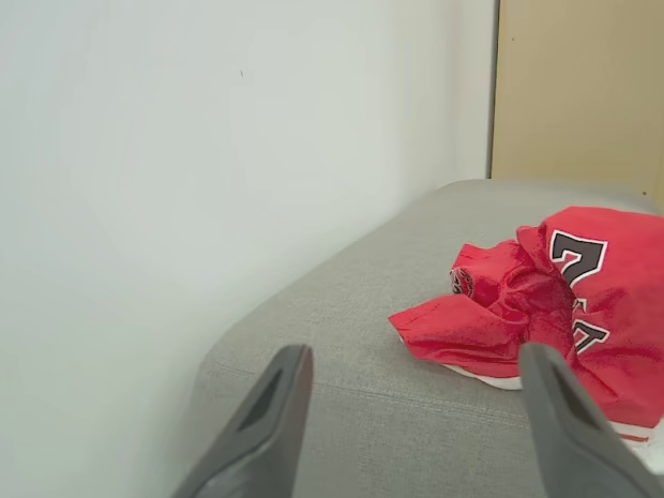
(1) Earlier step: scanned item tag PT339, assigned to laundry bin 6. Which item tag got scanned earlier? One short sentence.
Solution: The scanned item tag was PT339.
(2) Depth reading at point x=422, y=167? Answer in mm.
Solution: I'd estimate 1257 mm.
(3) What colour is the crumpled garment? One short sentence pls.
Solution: The crumpled garment is red.
(4) How far away does the clothing at x=630, y=291 sit from the point where this was shot? Answer in mm.
Solution: Estimated at 327 mm.
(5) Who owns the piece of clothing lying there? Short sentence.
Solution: I can't tell who owns it from the photo.
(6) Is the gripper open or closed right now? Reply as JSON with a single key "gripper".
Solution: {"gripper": "open"}
(7) What distance separates the seat at x=383, y=409 from the camera? Answer in mm.
Solution: 442 mm from the camera.
